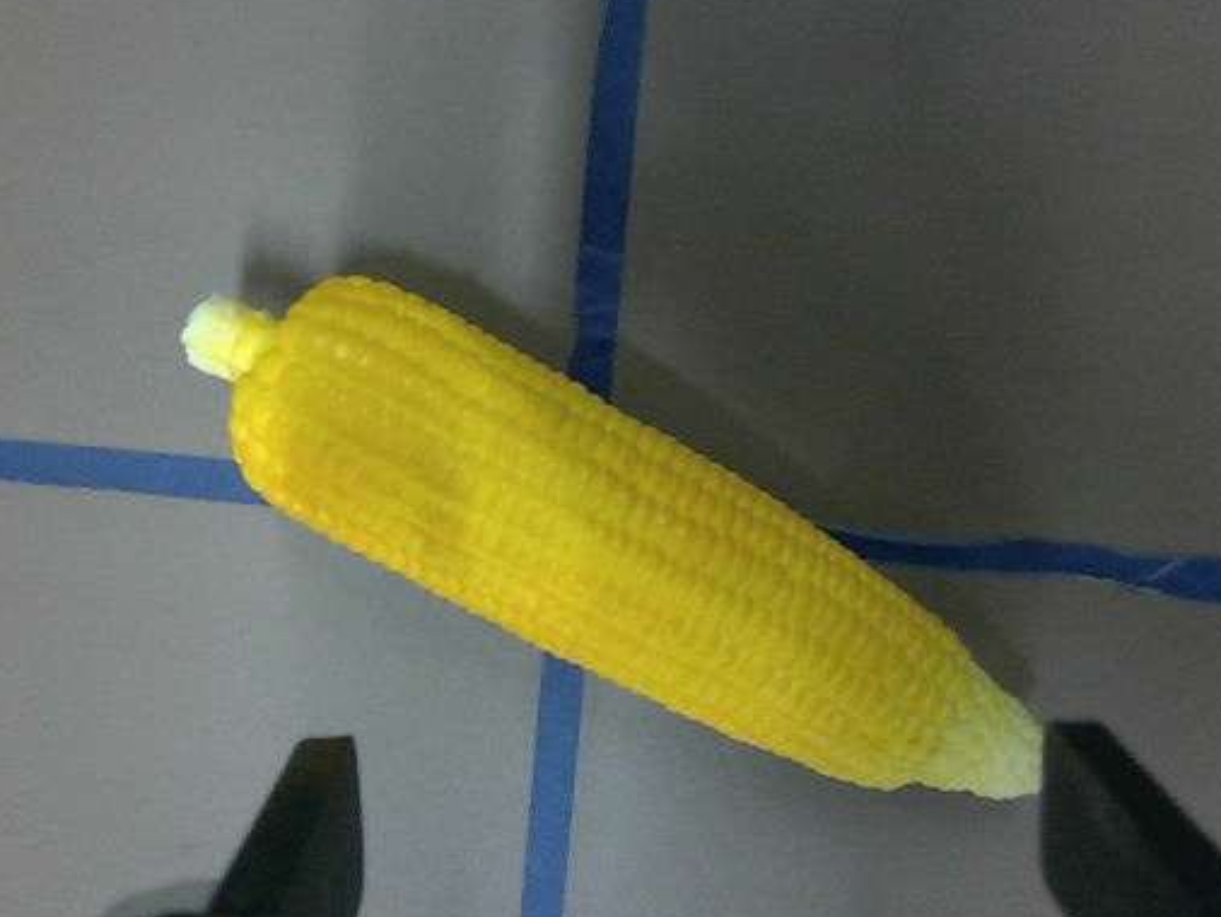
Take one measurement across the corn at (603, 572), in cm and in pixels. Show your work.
Actual size ≈ 5.1 cm
Endpoints: (560, 654), (672, 441)
Size in pixels = √((672 - 560)² + (654 - 441)²) = 241 px
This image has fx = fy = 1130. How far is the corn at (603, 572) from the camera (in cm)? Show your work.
Distance from the camera = focal length × actual size / size in pixels = 1130 × 5.1 / 241 = 23.9 cm
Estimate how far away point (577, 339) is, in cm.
27.0
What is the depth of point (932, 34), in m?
0.26
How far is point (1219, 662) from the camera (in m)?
0.28
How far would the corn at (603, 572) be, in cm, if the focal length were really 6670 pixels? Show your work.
Distance from the camera = focal length × actual size / size in pixels = 6670 × 5.1 / 241 = 141.1 cm
